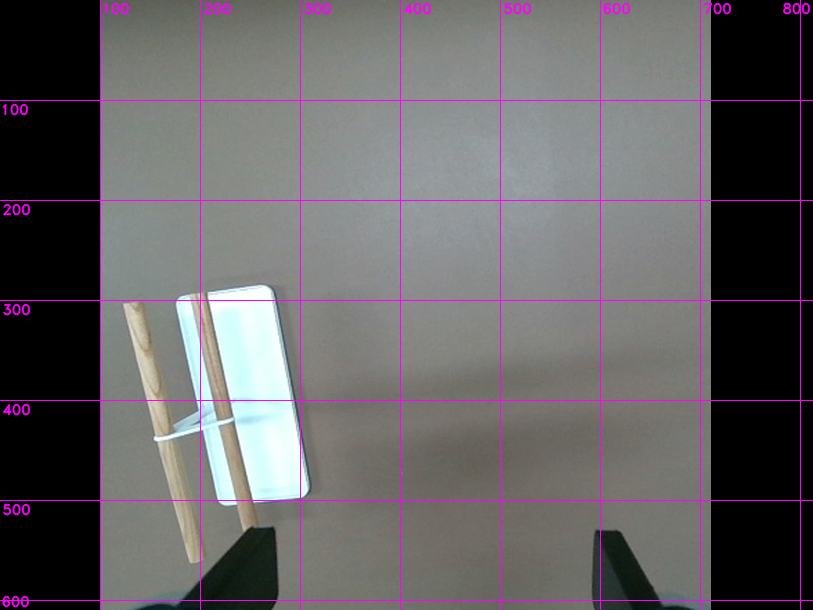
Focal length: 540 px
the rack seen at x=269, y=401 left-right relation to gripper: Left
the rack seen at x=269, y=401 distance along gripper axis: 0.368 metres
